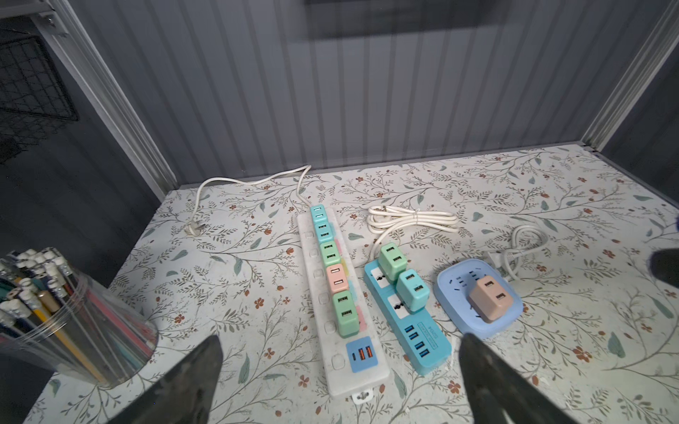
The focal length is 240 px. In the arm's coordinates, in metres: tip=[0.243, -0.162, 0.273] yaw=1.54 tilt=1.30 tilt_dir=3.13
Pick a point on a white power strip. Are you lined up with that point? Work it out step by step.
White power strip: at (347, 383)
Going straight down, the gripper lands: below the picture
Gap right in the picture ≈ -0.002 m
Gap up in the picture ≈ 0.047 m
Picture right, in the arm's axes = (cos(yaw), sin(yaw)) = (cos(1.54), sin(1.54)) = (0.031, 1.000)
Picture up, in the arm's axes = (-sin(yaw), cos(yaw)) = (-1.000, 0.031)
Move = gap right * picture right + gap up * picture up = -0.002 * (0.031, 1.000) + 0.047 * (-1.000, 0.031) = (-0.047, -0.001) m
Target = tip + move = (0.243, -0.162) + (-0.047, -0.001) = (0.196, -0.163) m
Length of the move = sqrt((-0.047)^2 + (-0.001)^2) = 0.047 m
Lined up (within 0.02 m)? 0.047 >= 0.02, so no
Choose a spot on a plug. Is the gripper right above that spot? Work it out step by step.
Plug: at (411, 287)
Going straight down, the gripper lands: below the picture
Gap right in the picture ≈ 0.087 m
Gap up in the picture ≈ 0.135 m
Picture right, in the arm's axes = (cos(yaw), sin(yaw)) = (cos(1.54), sin(1.54)) = (0.031, 1.000)
Picture up, in the arm's axes = (-sin(yaw), cos(yaw)) = (-1.000, 0.031)
Move = gap right * picture right + gap up * picture up = 0.087 * (0.031, 1.000) + 0.135 * (-1.000, 0.031) = (-0.132, 0.091) m
Target = tip + move = (0.243, -0.162) + (-0.132, 0.091) = (0.111, -0.071) m
Length of the move = sqrt((-0.132)^2 + 0.091^2) = 0.160 m
Lined up (within 0.02 m)? 0.160 >= 0.02, so no
